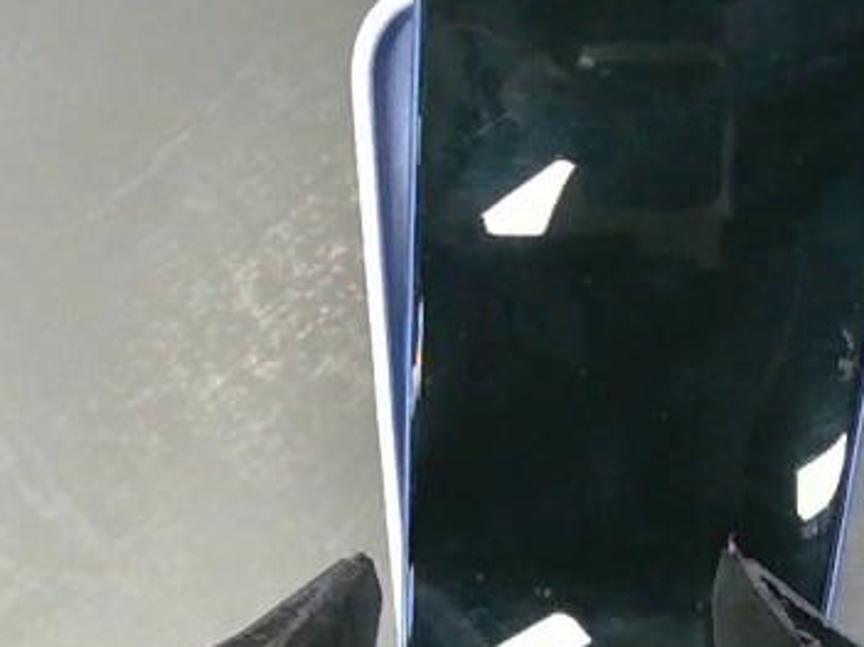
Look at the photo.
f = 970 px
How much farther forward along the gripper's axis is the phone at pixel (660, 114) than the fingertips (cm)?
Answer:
roughly 4.2 centimeters
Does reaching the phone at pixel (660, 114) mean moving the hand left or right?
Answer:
right
